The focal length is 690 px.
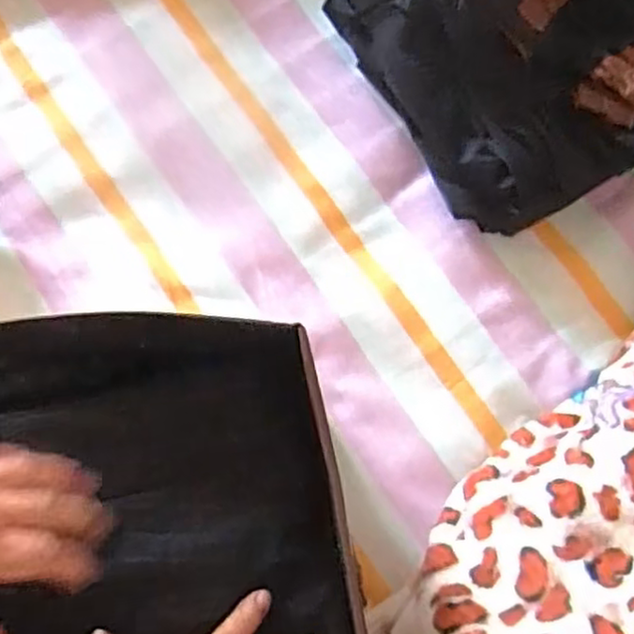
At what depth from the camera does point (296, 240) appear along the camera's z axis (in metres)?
0.647

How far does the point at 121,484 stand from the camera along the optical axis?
0.473m

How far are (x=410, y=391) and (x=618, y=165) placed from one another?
0.275m

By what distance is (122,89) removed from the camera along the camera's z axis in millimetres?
666

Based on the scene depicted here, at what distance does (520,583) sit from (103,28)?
0.618 m

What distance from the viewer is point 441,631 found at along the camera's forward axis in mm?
485

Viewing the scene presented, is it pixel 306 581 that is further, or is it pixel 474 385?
pixel 474 385

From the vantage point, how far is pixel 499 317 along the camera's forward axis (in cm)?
63.8

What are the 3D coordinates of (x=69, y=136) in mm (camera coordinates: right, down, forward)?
(-240, -176, 664)

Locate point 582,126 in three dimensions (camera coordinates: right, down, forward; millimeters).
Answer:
(231, -166, 594)

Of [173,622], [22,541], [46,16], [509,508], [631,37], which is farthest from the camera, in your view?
[46,16]

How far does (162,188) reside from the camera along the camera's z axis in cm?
65.2

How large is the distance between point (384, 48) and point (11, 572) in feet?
1.679

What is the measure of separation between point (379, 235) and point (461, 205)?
3.20 inches

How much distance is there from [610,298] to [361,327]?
9.09 inches

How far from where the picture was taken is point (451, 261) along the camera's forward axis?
2.120 feet

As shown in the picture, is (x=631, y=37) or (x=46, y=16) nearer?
(x=631, y=37)

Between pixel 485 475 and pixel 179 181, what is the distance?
379 mm

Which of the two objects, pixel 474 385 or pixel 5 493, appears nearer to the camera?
pixel 5 493

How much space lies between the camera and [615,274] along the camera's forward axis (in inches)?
25.28

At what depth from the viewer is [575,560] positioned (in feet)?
1.629

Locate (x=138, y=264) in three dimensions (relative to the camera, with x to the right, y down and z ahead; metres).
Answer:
(-0.164, -0.048, 0.636)

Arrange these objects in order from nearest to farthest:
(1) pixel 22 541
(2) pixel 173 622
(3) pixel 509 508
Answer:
(1) pixel 22 541 < (2) pixel 173 622 < (3) pixel 509 508
